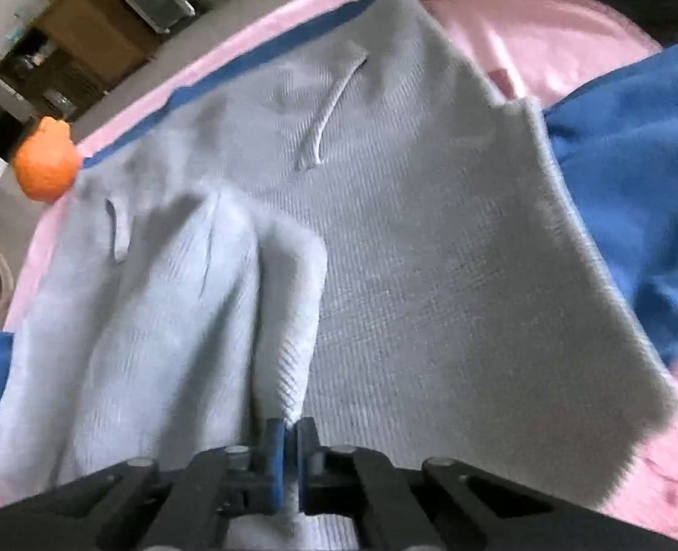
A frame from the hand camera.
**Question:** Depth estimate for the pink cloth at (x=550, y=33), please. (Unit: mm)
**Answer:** The depth is 267 millimeters.

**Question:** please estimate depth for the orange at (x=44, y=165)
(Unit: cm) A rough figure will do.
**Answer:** I'd say 49 centimeters.

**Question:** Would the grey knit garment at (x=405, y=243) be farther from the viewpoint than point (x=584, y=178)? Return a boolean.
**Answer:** True

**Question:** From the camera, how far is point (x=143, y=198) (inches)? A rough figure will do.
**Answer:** Depth: 15 inches.

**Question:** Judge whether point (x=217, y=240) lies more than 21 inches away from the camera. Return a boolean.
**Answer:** False

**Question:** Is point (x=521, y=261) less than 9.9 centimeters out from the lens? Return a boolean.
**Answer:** False

